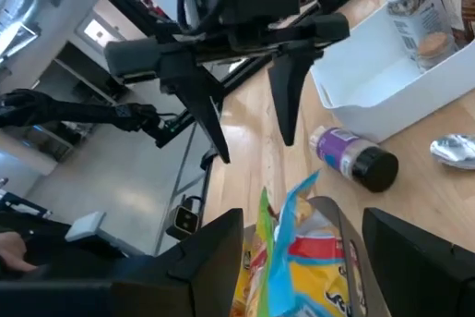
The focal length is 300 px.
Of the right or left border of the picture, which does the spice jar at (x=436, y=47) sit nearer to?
Right
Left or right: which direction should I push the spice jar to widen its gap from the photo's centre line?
Right
